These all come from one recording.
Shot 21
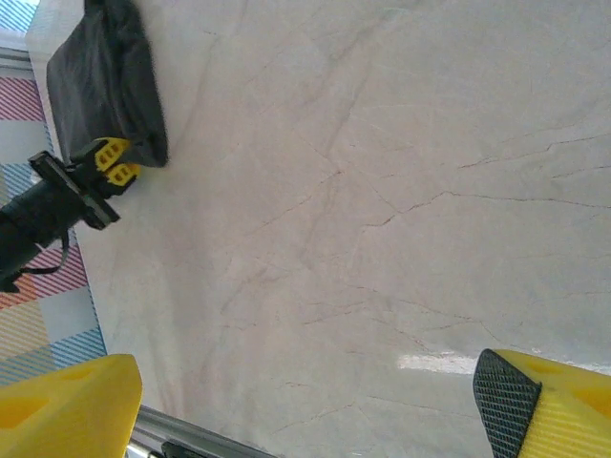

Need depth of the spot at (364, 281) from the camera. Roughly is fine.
About 29 centimeters from the camera.

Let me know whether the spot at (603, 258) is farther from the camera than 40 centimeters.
No.

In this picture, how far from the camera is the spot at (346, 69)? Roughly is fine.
Somewhere near 27 centimeters.

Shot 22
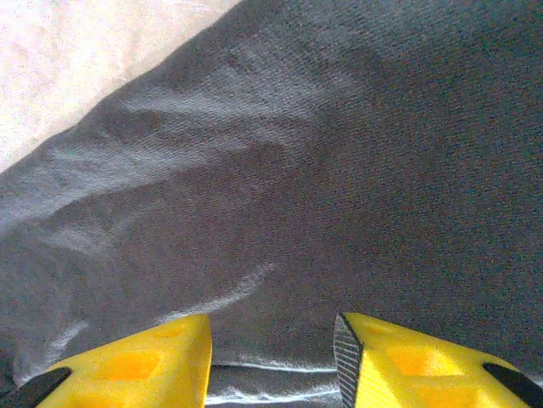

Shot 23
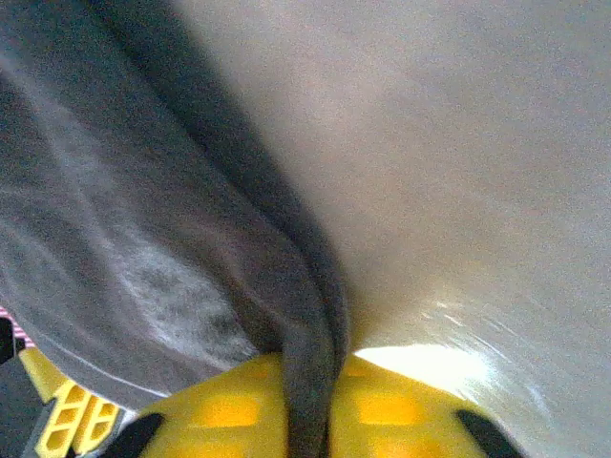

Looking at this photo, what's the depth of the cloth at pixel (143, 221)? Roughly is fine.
I'd estimate 8 centimeters.

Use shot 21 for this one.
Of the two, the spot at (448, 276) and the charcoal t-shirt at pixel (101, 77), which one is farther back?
That would be the charcoal t-shirt at pixel (101, 77).

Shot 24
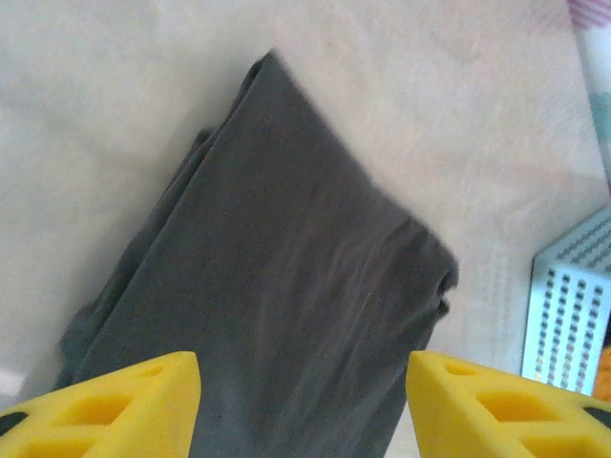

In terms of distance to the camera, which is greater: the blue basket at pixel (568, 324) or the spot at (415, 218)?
That would be the blue basket at pixel (568, 324).

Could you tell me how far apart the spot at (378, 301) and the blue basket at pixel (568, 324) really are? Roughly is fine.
roughly 31 centimeters

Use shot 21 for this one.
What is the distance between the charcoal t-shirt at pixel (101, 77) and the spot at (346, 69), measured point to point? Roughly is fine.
Just about 34 centimeters.

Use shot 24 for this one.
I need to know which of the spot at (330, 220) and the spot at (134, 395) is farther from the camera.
The spot at (330, 220) is more distant.

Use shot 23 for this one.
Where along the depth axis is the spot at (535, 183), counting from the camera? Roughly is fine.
Roughly 4 centimeters from the viewpoint.

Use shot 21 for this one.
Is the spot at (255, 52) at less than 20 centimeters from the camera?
No.

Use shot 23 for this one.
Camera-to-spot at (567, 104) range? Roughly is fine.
It's roughly 3 centimeters from the lens.

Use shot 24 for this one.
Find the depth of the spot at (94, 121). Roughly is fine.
Depth: 17 centimeters.

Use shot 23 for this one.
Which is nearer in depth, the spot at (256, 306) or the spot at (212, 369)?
Pretty sure it's the spot at (256, 306).

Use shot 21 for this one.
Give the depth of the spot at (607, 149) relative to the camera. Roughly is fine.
Roughly 18 centimeters from the viewpoint.

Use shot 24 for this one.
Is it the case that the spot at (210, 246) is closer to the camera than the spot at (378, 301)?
Yes.

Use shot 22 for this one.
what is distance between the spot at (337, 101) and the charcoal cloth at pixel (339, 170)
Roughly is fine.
2 centimeters or so.

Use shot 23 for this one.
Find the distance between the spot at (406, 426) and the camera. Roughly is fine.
Around 6 centimeters.

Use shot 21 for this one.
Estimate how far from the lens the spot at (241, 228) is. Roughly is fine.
Its depth is about 38 centimeters.

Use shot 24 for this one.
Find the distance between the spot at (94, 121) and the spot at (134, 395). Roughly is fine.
I'd say 14 centimeters.

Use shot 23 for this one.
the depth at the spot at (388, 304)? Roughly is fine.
I'd estimate 7 centimeters.

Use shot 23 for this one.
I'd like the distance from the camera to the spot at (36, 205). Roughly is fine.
It's 10 centimeters away.

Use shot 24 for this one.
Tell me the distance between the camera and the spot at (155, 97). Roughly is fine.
Maybe 18 centimeters.

